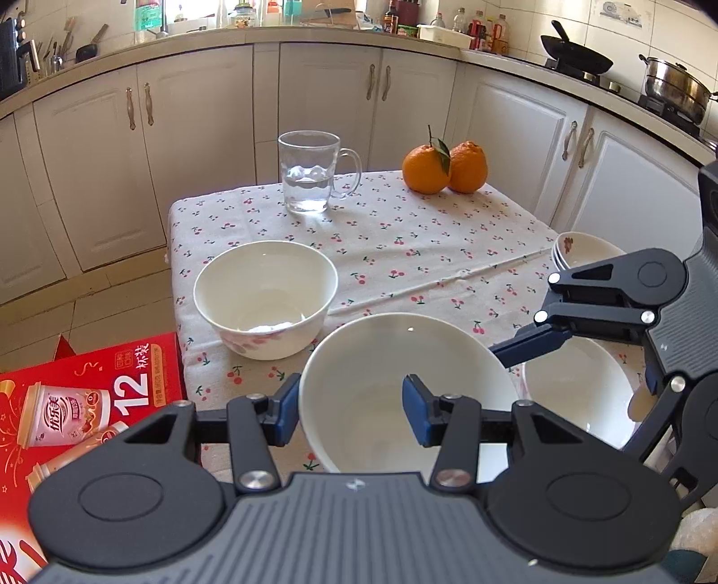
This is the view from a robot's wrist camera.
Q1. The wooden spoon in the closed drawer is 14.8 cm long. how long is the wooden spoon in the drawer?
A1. 14.8 cm

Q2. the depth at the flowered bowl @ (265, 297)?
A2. Around 294 millimeters.

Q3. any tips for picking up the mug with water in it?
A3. Grip it gently and keep it upright so the water doesn't spill.

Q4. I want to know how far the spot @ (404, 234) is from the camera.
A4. Around 414 millimeters.

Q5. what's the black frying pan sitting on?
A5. The frying pan is on the stove at the back right.

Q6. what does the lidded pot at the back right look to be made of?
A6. It looks like shiny metal, probably stainless steel.

